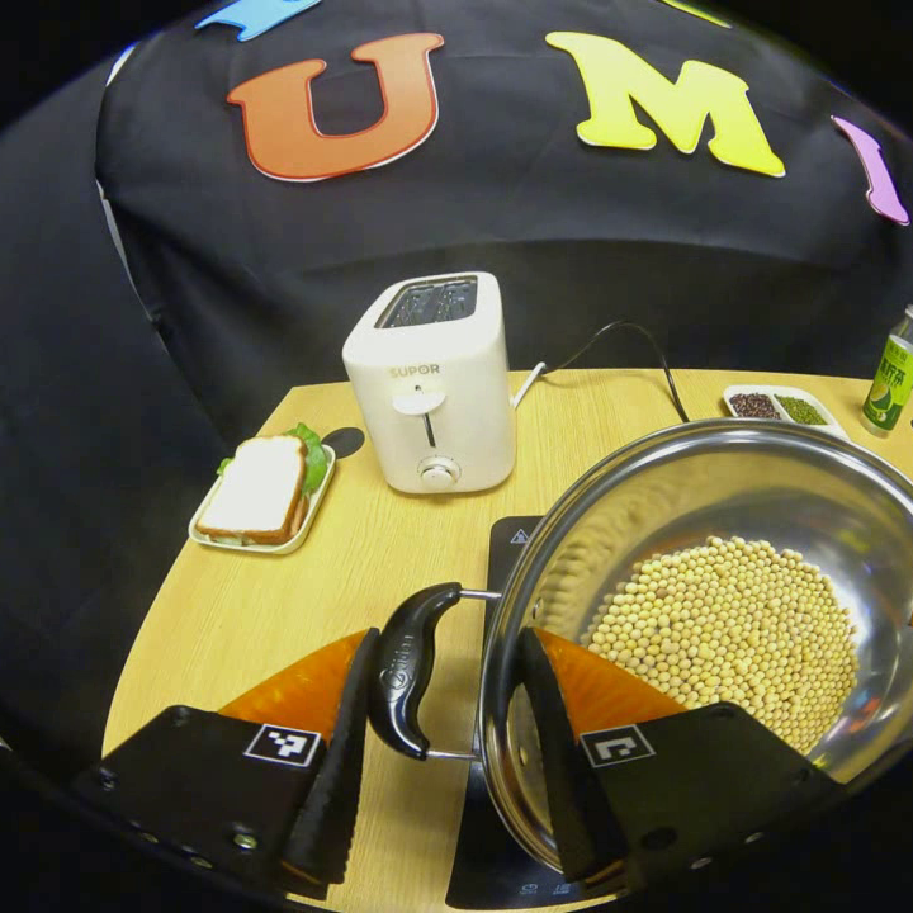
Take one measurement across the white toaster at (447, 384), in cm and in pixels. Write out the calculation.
True span ≈ 10.9 cm
Edges: (357, 398), (507, 375)
Apparent span = √((507 - 357)² + (398 - 375)²) = 152 px
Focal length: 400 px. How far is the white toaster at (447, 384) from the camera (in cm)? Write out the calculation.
Depth = focal length · true span / apparent span = 400 · 10.9 / 152 = 28.7 cm
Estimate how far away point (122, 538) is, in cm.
46.3
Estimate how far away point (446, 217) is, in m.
0.409
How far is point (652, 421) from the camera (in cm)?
39.0
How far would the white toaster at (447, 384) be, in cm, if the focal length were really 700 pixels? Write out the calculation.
Depth = focal length · true span / apparent span = 700 · 10.9 / 152 = 50.2 cm
